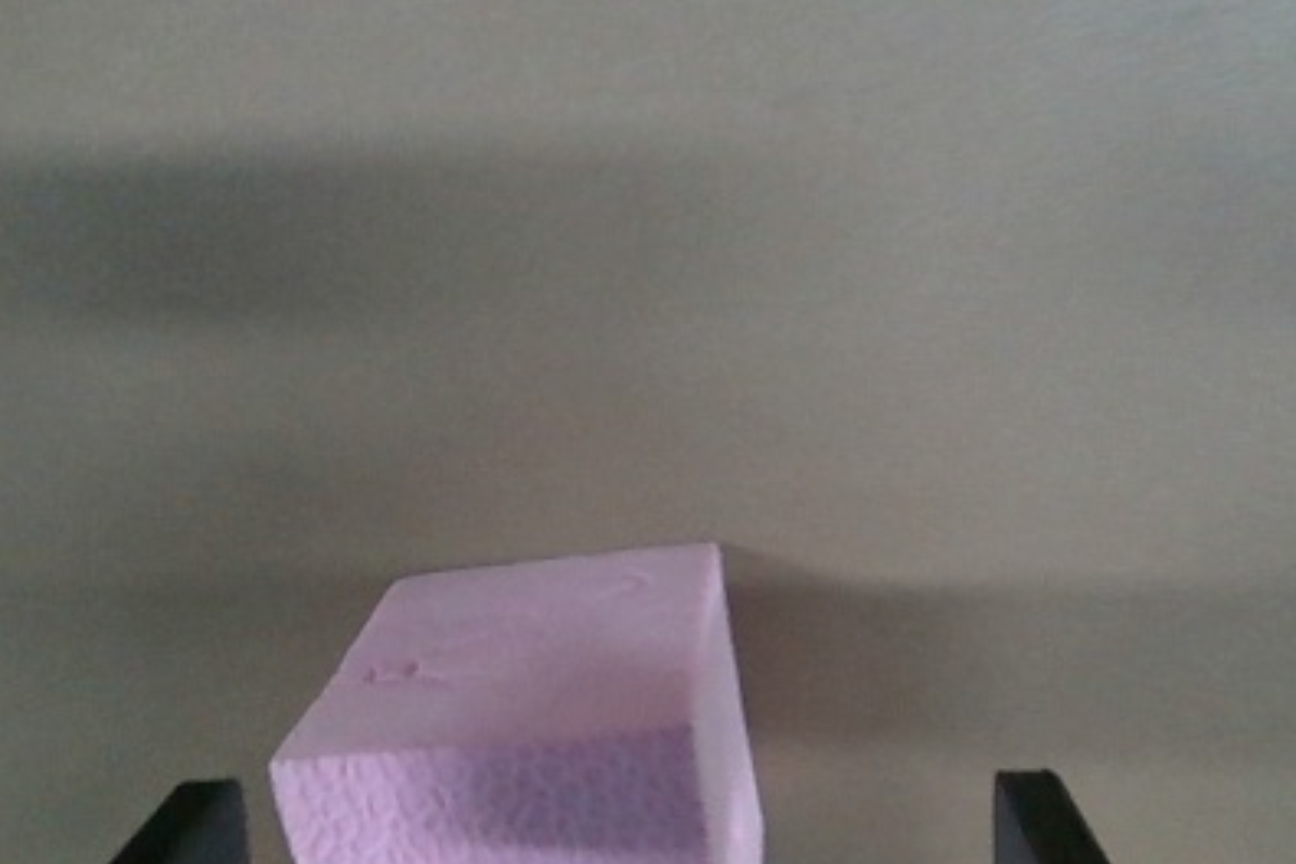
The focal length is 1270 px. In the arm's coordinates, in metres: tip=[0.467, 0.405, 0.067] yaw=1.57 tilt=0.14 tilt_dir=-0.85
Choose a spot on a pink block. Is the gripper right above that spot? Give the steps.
Pink block: pixel (538, 832)
Spot straight below the gripper: (629, 772)
Error right in the image ≈ -0.013 m
Error up in the image ≈ -0.009 m
Image right, in the arm's axes = (cos(yaw), sin(yaw)) = (cos(1.57), sin(1.57)) = (0.001, 1.000)
Image up, in the arm's axes = (-sin(yaw), cos(yaw)) = (-1.000, 0.001)
Move = error right × image right + error up × image up = -0.013 × (0.001, 1.000) + (-0.009) × (-1.000, 0.001) = (0.009, -0.013) m
New position = tip + move = (0.467, 0.405) + (0.009, -0.013) = (0.476, 0.392) m
Length of the move = √(0.009² + (-0.013)²) = 0.016 m
Lined up (within 0.02 m)? 0.016 < 0.02, so yes
